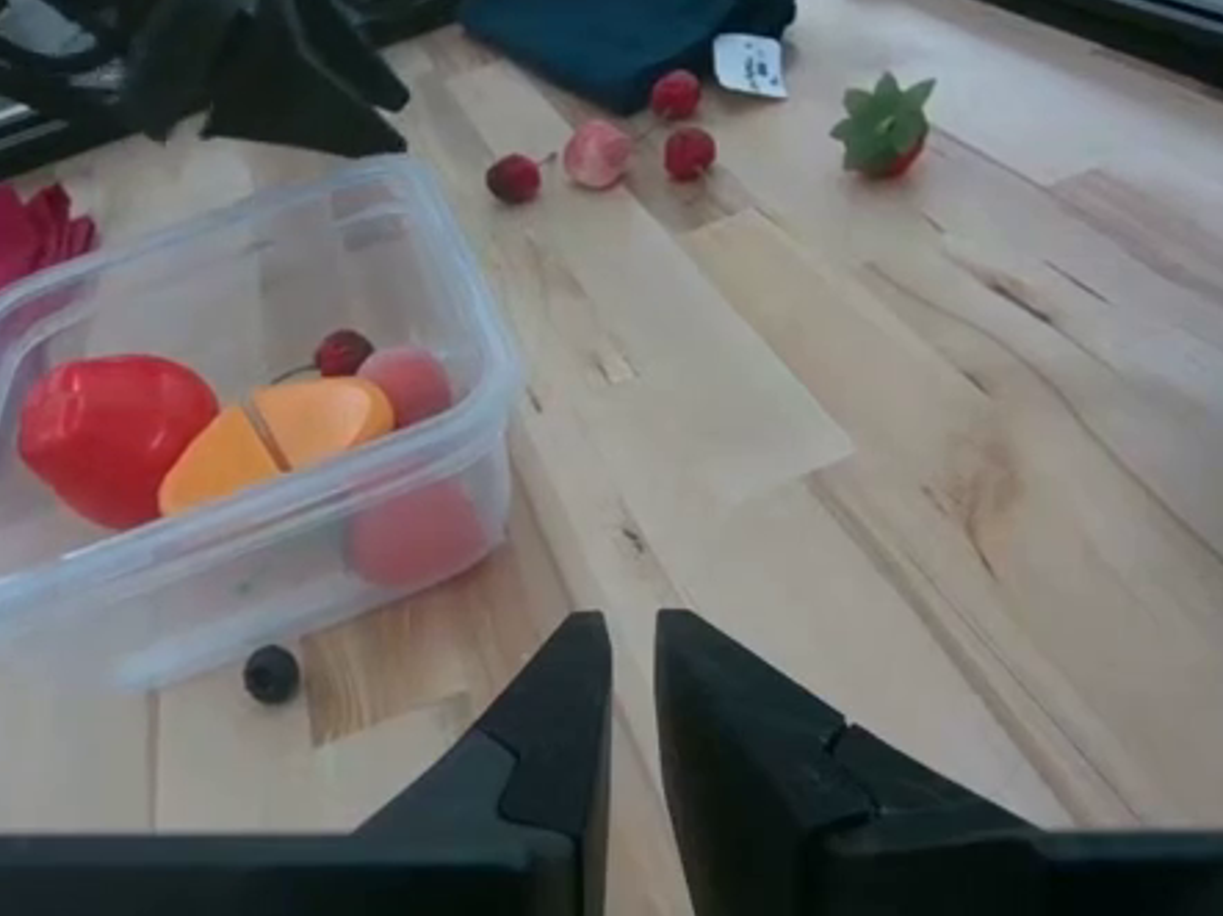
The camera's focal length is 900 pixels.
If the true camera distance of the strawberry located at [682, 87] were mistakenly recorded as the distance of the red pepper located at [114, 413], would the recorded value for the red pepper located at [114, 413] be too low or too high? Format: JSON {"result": "too high"}
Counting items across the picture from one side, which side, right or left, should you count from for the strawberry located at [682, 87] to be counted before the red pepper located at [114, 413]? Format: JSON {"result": "right"}
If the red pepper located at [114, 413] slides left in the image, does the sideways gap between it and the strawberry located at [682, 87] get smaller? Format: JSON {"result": "no"}
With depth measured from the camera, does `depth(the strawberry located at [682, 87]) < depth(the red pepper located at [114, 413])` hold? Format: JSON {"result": "no"}
